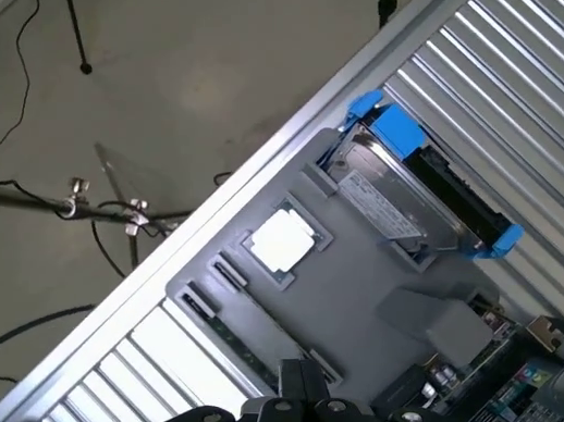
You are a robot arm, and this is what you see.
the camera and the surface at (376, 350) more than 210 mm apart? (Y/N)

Y

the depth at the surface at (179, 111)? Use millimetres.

1257

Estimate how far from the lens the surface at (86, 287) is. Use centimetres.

117.9

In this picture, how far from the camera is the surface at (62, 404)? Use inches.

14.2

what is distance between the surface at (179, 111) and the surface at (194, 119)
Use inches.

2.0

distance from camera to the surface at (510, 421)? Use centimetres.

32.6

